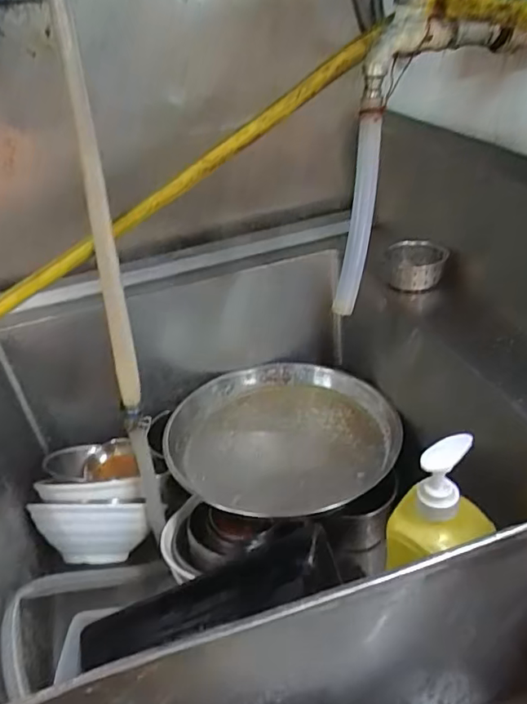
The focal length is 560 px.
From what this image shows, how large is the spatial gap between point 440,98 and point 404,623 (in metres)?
0.610

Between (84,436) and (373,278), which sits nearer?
(373,278)

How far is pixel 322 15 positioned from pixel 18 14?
1.610 ft

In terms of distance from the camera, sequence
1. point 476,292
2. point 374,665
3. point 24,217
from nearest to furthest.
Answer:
point 374,665
point 476,292
point 24,217

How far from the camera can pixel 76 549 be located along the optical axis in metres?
0.676

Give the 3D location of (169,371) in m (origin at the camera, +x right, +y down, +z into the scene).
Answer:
(-0.151, 0.031, 0.890)

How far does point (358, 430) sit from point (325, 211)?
1.190ft

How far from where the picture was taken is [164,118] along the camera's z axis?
2.662ft

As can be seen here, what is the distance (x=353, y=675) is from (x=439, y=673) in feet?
0.331

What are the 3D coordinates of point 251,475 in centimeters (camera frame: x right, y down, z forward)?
(-1.6, 16.8, 75.6)

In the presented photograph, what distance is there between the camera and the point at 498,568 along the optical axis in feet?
1.364

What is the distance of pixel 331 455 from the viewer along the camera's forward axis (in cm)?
76.8

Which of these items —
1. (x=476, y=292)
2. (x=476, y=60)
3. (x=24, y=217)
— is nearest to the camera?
(x=476, y=60)

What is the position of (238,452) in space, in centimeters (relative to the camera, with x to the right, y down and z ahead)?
(-3.5, 14.1, 78.4)

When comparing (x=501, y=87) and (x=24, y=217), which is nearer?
(x=501, y=87)

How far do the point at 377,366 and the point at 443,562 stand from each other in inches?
21.22

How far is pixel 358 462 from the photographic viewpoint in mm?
748

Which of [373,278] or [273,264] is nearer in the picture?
[373,278]

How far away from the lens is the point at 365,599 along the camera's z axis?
38.3 cm

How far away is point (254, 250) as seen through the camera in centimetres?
84.5

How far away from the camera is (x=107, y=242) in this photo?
532 mm

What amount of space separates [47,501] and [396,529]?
1.364 ft

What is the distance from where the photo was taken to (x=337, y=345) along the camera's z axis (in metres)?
0.890
